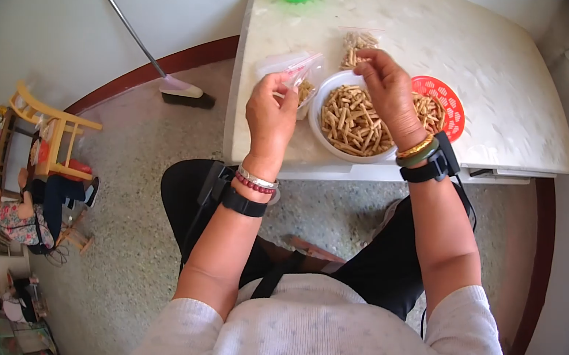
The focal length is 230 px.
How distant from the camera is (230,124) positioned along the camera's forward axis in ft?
1.720

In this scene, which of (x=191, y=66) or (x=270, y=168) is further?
(x=191, y=66)

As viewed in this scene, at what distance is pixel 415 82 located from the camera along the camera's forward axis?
1.385ft

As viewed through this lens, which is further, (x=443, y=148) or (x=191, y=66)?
(x=191, y=66)

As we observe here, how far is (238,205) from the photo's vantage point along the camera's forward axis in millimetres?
288

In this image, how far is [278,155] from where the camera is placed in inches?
11.60

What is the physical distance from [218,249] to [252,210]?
0.072 meters

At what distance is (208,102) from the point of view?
103.2 centimetres

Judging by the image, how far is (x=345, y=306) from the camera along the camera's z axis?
0.256 metres

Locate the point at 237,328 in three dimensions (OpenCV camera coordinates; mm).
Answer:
(-51, 165, 202)

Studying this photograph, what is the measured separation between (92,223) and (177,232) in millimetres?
1382

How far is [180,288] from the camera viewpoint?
251 mm

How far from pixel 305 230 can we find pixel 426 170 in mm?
674

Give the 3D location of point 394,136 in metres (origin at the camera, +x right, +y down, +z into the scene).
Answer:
(0.147, -0.055, 0.271)

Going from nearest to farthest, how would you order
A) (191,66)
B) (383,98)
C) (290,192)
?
(383,98) < (290,192) < (191,66)

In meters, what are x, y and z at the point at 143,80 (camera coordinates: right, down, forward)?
(-0.950, -0.667, 1.200)

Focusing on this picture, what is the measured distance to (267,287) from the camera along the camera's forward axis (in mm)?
345

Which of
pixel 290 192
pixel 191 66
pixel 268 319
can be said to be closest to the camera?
pixel 268 319

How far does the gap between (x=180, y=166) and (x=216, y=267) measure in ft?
0.895

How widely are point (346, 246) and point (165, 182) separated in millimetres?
698

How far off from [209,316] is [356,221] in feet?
2.432

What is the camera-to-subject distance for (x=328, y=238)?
2.822 ft
